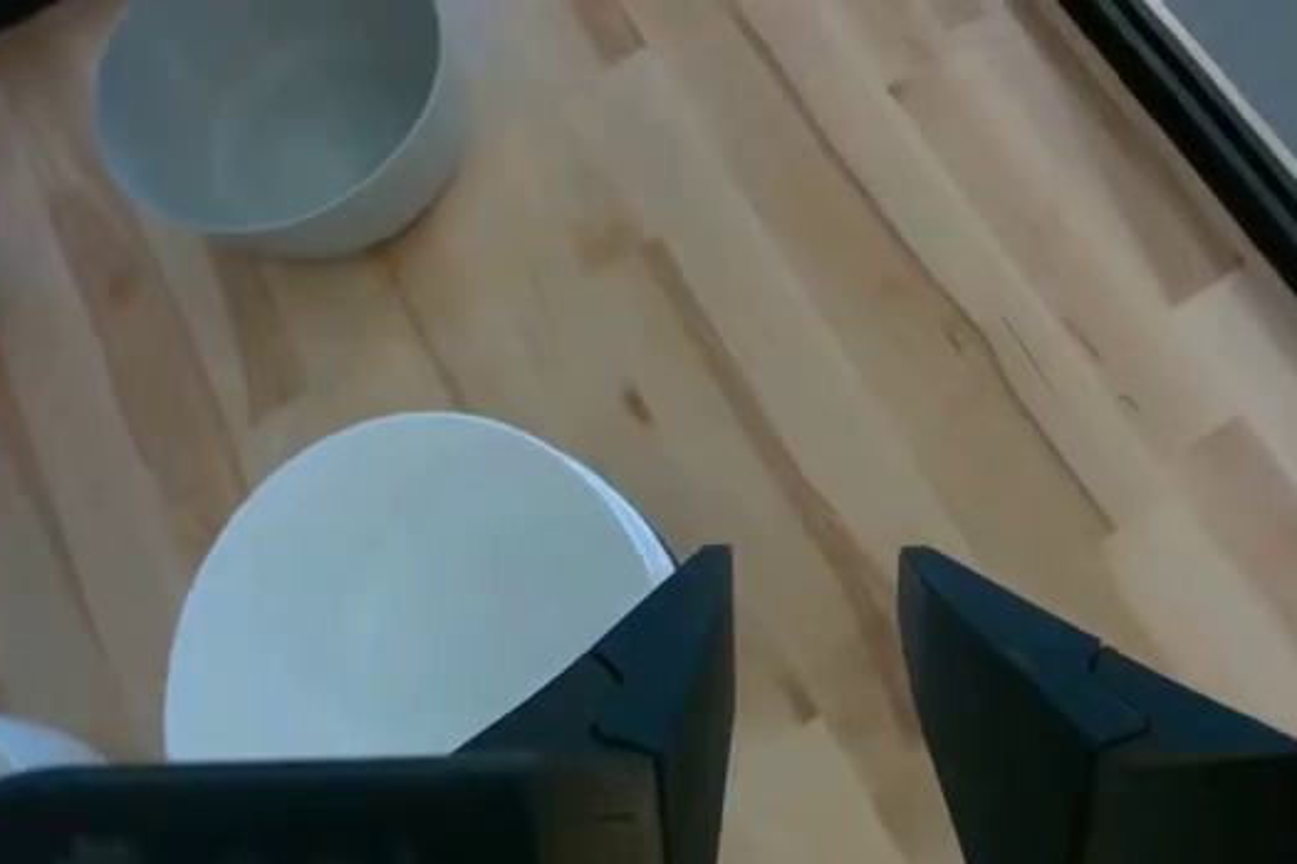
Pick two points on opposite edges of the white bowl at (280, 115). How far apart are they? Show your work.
Actual size ≈ 15.7 cm
Edges: (97, 127), (464, 127)
Size in pixels = 464 − 97 = 367 px
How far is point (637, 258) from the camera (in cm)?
38.4
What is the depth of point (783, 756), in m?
0.329
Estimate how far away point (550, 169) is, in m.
0.398
